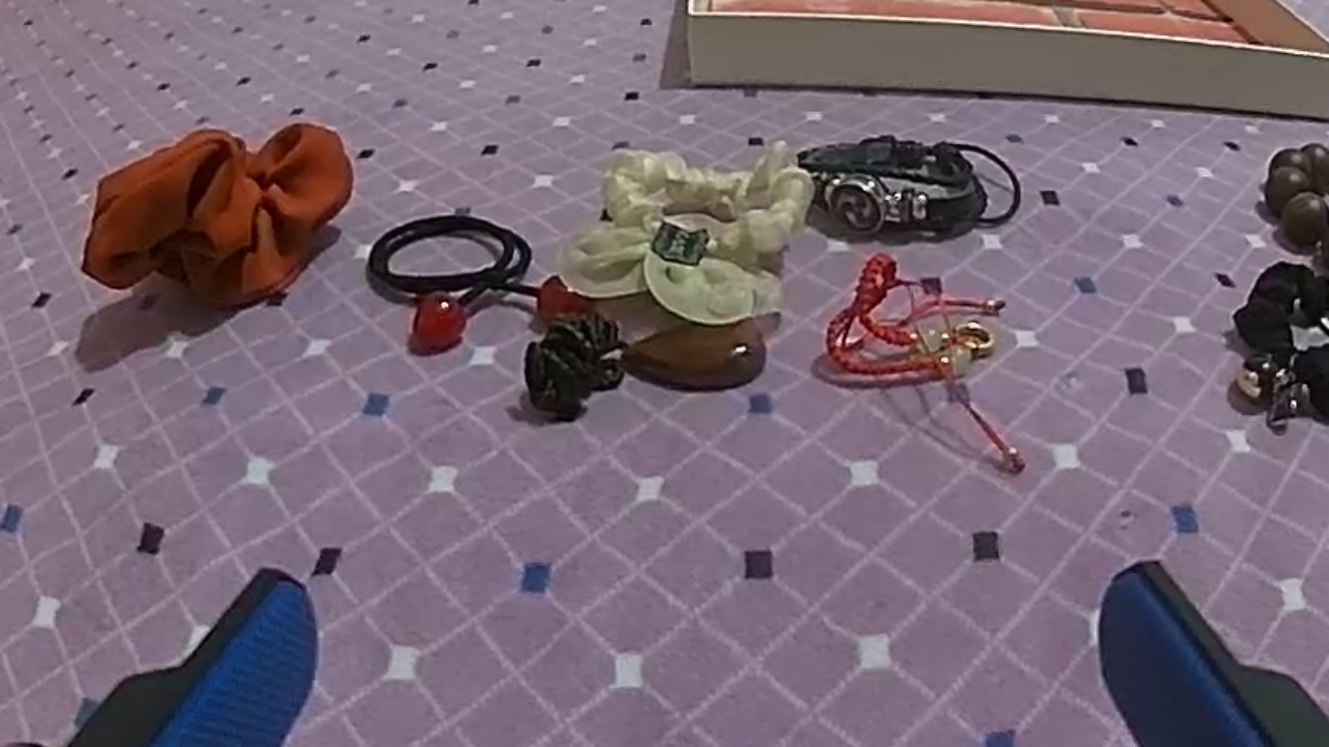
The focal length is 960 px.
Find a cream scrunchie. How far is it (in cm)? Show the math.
Position in the image: (686, 234)
Edge pixels: (601, 201), (786, 244)
Size in the image = sqrt((786 - 601)**2 + (244 - 201)**2) = 190 px
Actual size ~ 5.9 cm
Depth = focal length * actual size / size in the image = 960 * 5.9 / 190 = 29.8 cm
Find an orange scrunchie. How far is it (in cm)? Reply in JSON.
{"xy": [230, 220], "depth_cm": 27.1}
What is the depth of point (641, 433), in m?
0.250
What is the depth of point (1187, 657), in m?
0.087
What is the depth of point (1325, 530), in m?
0.204
